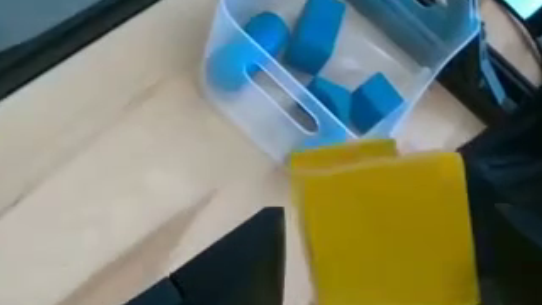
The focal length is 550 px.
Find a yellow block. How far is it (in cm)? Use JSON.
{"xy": [378, 199], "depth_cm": 9.8}
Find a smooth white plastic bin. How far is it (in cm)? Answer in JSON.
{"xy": [409, 27], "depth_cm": 48.7}
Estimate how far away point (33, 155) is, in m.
0.303
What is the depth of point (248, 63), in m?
0.335
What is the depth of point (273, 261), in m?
0.091
